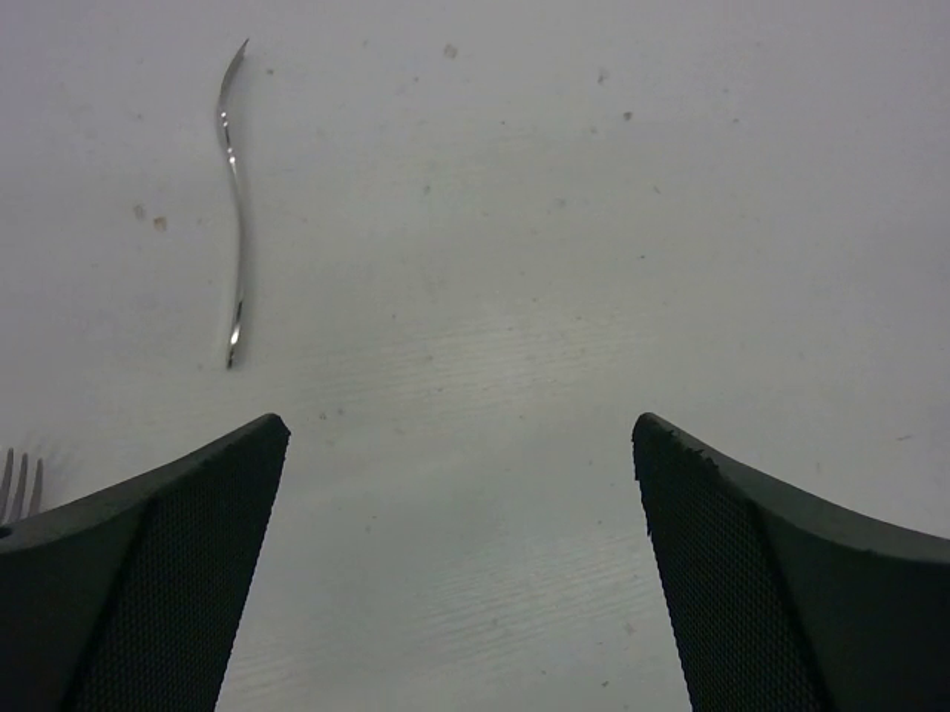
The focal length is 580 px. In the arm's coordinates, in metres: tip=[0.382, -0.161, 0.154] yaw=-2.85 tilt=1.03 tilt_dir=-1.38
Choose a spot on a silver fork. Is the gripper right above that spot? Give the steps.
Silver fork: at (37, 485)
Spot straight below the gripper: (416, 461)
Gap right in the picture ≈ -0.170 m
Gap up in the picture ≈ -0.012 m
Picture right, in the arm's axes = (cos(yaw), sin(yaw)) = (cos(-2.85), sin(-2.85)) = (-0.958, -0.287)
Picture up, in the arm's axes = (-sin(yaw), cos(yaw)) = (0.287, -0.958)
Move = gap right × picture right + gap up × picture up = -0.170 × (-0.958, -0.287) + (-0.012) × (0.287, -0.958) = (0.159, 0.060) m
Goal = tip + move = (0.382, -0.161) + (0.159, 0.060) = (0.541, -0.101) m
Length of the move = √(0.159² + 0.060²) = 0.170 m
Lined up (within 0.02 m)? 0.170 ≥ 0.02, so no
